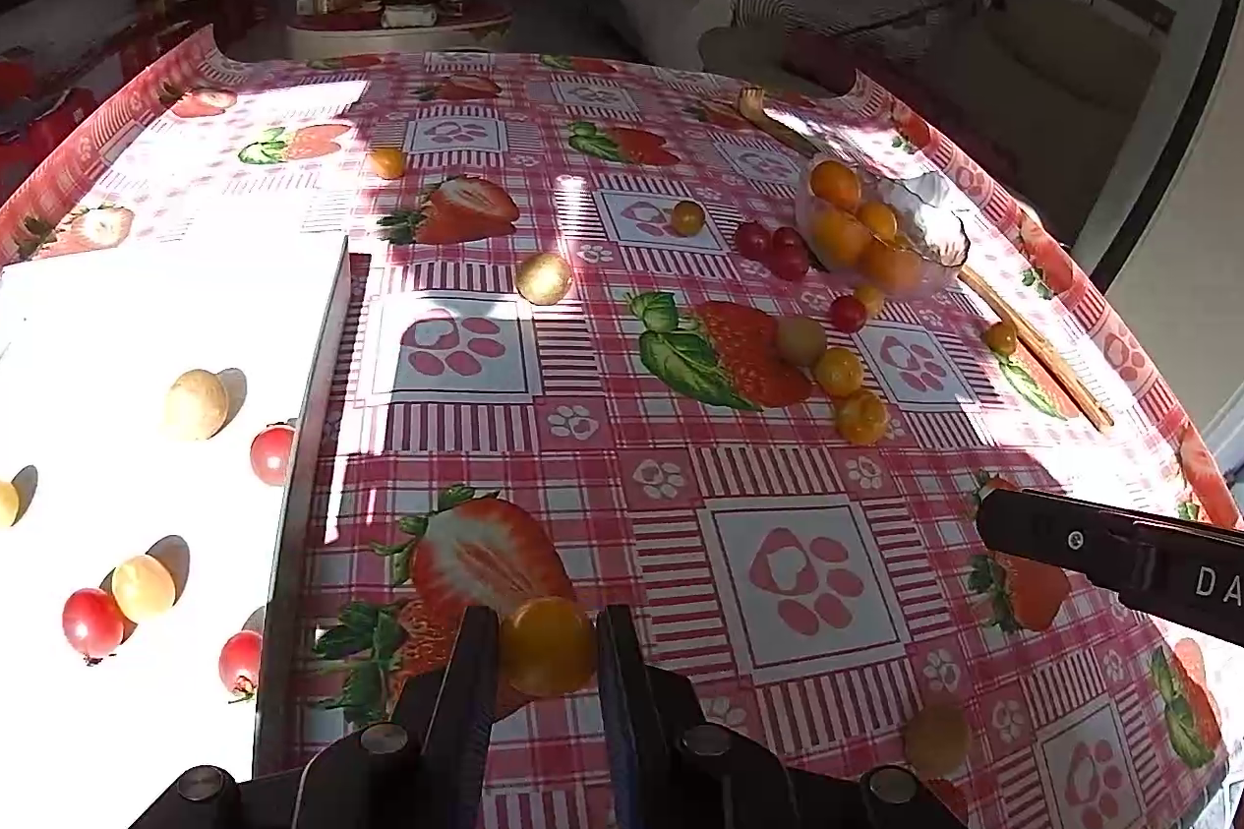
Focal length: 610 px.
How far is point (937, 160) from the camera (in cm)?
47.6
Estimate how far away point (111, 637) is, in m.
0.145
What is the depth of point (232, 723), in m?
0.149
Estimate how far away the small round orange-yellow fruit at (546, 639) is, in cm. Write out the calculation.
True size ≈ 2.0 cm
Endpoints: (545, 597), (549, 697)
Apparent size = √((549 - 545)² + (697 - 597)²) = 100 px
Depth = focal length · true size / apparent size = 610 · 2.0 / 100 = 12.2 cm
